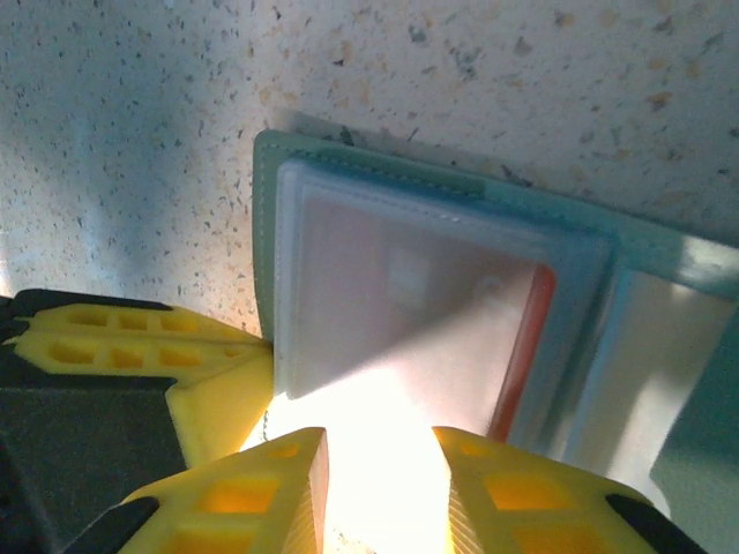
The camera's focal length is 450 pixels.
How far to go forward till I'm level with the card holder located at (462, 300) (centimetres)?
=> 0.9 centimetres.
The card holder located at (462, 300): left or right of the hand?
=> Right.
